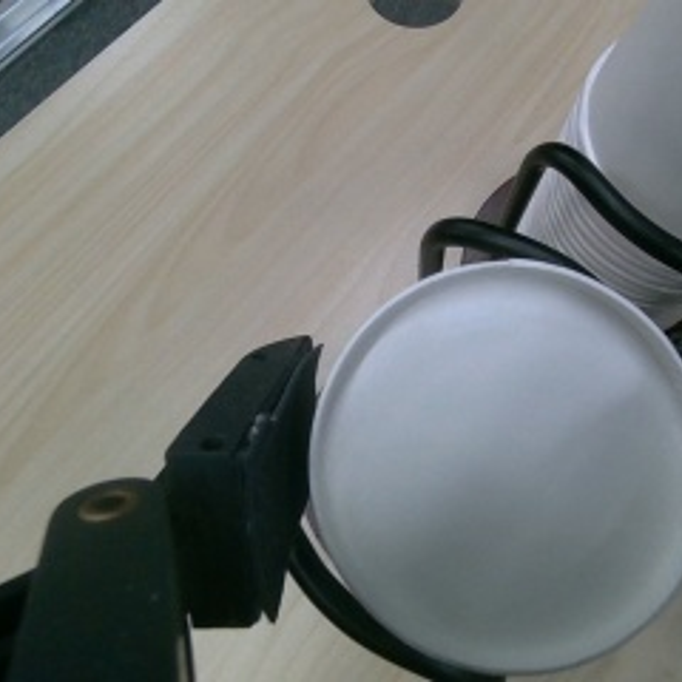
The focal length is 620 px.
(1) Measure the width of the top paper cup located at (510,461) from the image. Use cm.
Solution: 5.4 centimetres or so.
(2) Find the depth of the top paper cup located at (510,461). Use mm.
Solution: Roughly 84 millimetres.
